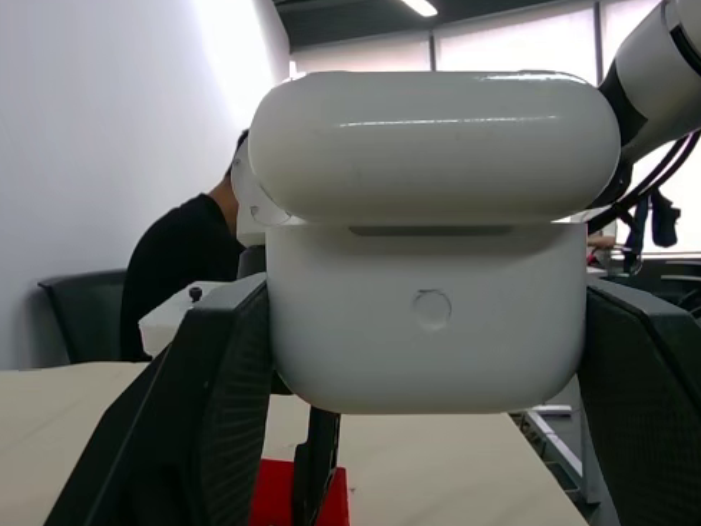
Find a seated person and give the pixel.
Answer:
(191, 263)

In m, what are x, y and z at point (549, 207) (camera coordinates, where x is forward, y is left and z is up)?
(0.076, -0.028, 0.008)

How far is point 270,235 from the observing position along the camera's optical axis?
0.303 feet

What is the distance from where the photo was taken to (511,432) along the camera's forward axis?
46.6 centimetres

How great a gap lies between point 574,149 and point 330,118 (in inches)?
1.27

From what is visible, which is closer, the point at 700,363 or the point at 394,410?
the point at 700,363

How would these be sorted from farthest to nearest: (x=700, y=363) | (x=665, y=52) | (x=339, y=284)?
1. (x=665, y=52)
2. (x=339, y=284)
3. (x=700, y=363)

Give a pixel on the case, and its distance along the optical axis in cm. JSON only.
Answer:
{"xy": [429, 257], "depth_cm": 8.6}

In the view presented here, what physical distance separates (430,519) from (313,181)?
0.307 metres

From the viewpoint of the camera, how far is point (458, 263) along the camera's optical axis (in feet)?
0.279

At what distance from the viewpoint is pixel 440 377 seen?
8.7cm

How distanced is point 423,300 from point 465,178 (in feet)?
0.071

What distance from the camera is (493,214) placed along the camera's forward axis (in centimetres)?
7.7

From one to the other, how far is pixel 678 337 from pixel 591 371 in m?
0.022

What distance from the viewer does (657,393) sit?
0.068 m

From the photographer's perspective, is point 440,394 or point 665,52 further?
point 665,52

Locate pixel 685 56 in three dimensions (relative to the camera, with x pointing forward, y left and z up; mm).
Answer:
(295, -185, 114)

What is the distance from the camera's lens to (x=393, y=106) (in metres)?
0.073

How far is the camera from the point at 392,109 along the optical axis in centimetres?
7.3
